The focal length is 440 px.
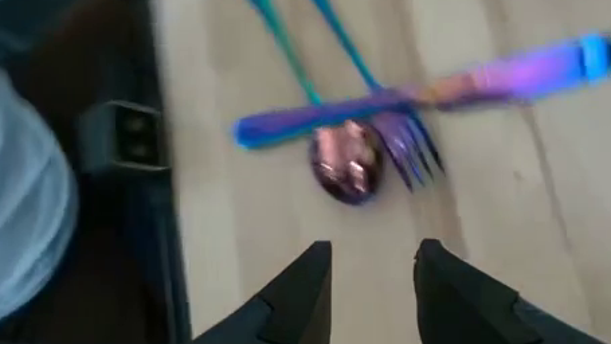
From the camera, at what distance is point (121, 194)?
335mm

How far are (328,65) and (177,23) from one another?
0.438 feet

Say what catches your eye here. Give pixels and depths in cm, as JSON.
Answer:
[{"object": "knife", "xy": [490, 78], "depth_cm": 22.5}]

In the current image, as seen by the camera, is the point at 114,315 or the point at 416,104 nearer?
the point at 416,104

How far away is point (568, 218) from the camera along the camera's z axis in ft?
0.66

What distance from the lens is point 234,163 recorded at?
0.29 meters

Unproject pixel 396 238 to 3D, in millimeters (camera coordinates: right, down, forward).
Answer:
(51, 37, 238)

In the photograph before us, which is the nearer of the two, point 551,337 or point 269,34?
point 551,337

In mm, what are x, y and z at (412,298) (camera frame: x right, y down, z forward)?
(58, 69, 230)

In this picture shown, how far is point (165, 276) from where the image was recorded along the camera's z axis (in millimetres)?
309

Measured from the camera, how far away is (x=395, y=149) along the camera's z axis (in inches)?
9.56

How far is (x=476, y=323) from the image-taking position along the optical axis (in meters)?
0.07

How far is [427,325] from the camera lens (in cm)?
9.1

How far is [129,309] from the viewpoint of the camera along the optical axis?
12.70 inches

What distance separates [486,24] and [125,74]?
0.24m

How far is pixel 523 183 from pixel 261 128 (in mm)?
158

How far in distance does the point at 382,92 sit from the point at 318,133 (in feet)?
0.14
